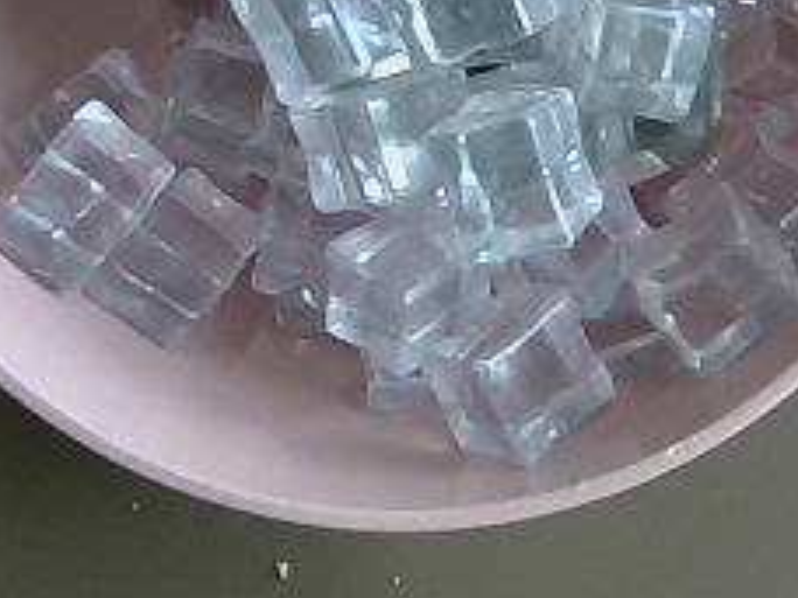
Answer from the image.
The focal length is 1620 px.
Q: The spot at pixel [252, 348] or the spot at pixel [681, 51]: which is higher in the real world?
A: spot at pixel [681, 51]
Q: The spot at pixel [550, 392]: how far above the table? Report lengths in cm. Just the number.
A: 7.6
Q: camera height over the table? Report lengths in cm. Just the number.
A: 35.5
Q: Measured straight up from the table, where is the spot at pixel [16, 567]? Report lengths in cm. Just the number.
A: 0.0
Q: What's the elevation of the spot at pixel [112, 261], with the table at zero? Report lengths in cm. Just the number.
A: 6.4
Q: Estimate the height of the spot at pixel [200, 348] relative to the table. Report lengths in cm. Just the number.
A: 5.4
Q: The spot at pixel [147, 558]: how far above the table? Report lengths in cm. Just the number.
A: 0.0
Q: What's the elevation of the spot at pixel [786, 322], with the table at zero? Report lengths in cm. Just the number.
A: 8.0
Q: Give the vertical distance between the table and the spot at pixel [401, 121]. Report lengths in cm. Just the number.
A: 8.6
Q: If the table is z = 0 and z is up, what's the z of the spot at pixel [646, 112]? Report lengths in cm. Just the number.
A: 8.3
